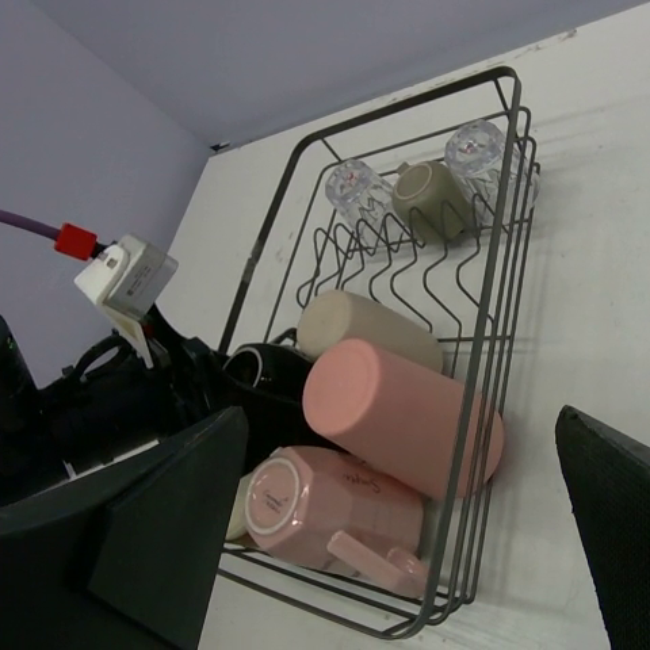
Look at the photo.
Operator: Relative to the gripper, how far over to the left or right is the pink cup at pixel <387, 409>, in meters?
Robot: left 0.007 m
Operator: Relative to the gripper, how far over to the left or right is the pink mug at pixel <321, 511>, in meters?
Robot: left 0.048 m
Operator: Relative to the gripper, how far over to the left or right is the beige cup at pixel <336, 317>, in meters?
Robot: left 0.046 m
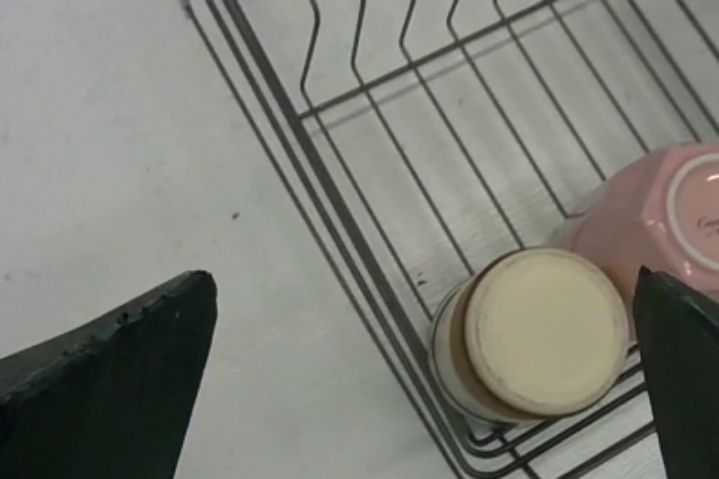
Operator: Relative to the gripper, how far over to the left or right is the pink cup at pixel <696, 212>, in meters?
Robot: right 0.099 m
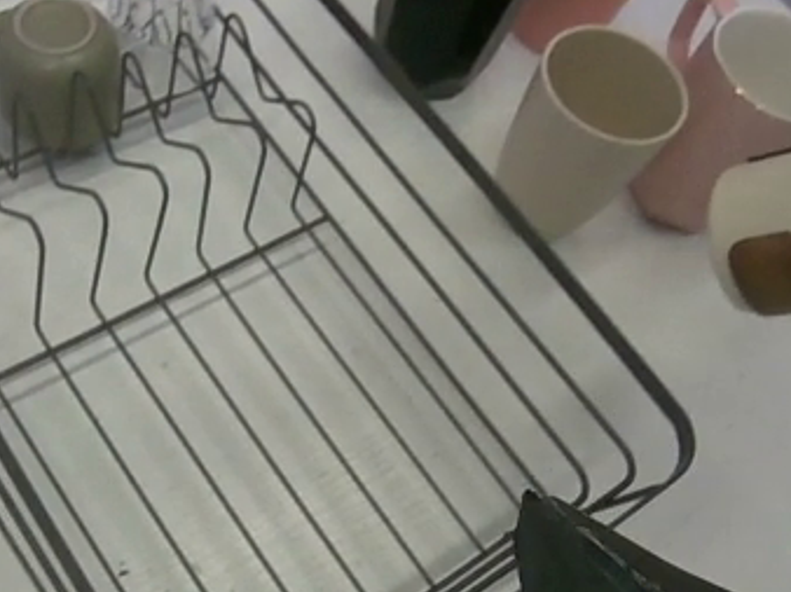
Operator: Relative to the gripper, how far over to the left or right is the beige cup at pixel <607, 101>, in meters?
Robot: right 0.185 m
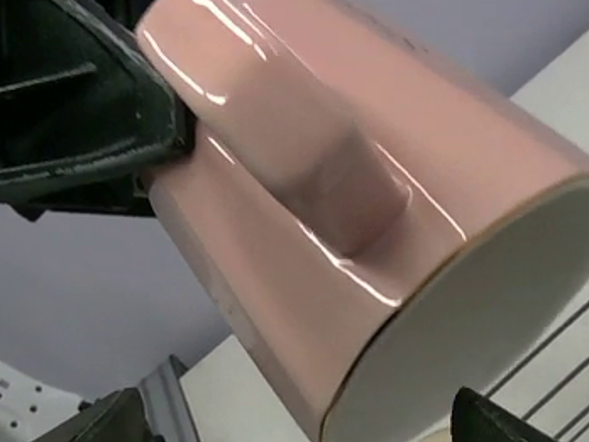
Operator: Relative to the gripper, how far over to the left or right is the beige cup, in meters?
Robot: right 0.012 m
